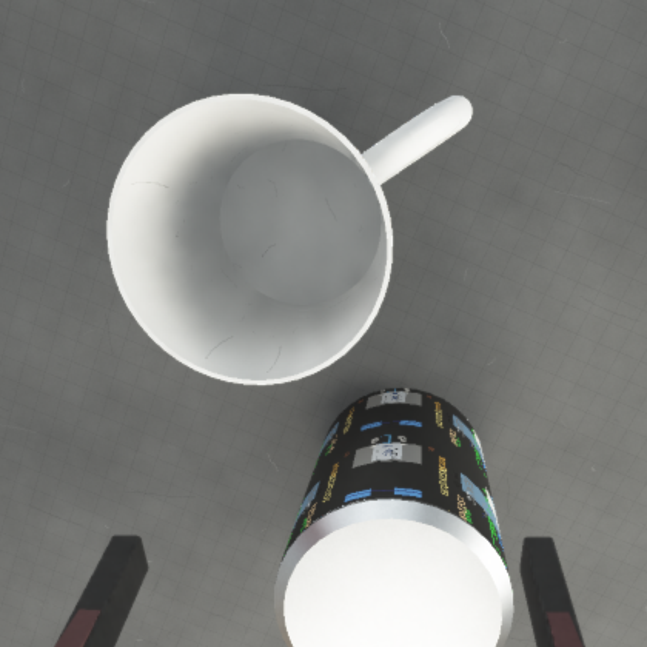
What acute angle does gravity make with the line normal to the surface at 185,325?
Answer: Approx. 86 degrees.
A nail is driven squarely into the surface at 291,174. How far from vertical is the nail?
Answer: Approx. 0 degrees.
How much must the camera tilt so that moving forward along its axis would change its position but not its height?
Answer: Approx. 75 degrees.
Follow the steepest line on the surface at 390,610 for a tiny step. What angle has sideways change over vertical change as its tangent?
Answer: Approx. 90 degrees.
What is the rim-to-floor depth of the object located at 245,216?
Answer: Approx. 3.3 in.
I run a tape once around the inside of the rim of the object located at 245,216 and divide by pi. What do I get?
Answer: Approx. 3.2 in.
